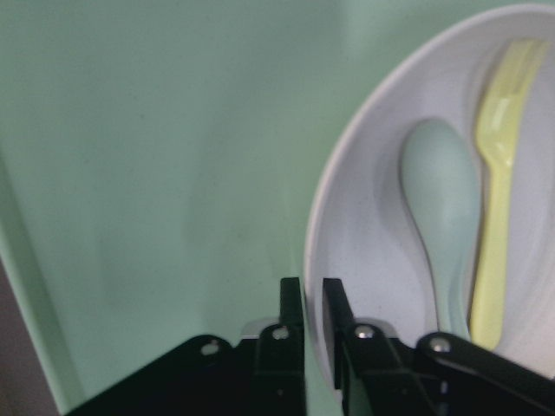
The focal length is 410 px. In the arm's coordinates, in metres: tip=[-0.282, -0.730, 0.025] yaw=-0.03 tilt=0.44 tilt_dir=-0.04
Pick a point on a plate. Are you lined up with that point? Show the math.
Plate: pixel (363, 242)
Where the gripper would land: (313, 305)
Offset right in the image ≈ 0.034 m
Offset up in the image ≈ 0.017 m
Image right, in the arm's axes = (cos(yaw), sin(yaw)) = (cos(-0.03), sin(-0.03)) = (1.000, -0.030)
Image up, in the arm's axes = (-sin(yaw), cos(yaw)) = (0.030, 1.000)
Move = offset right · image right + offset up · image up = 0.034 · (1.000, -0.030) + 0.017 · (0.030, 1.000) = (0.035, 0.016) m
New position = tip + move = (-0.282, -0.730) + (0.035, 0.016) = (-0.247, -0.714) m
Length of the move = √(0.035² + 0.016²) = 0.038 m
Lined up (within 0.02 m)? 0.038 ≥ 0.02, so no
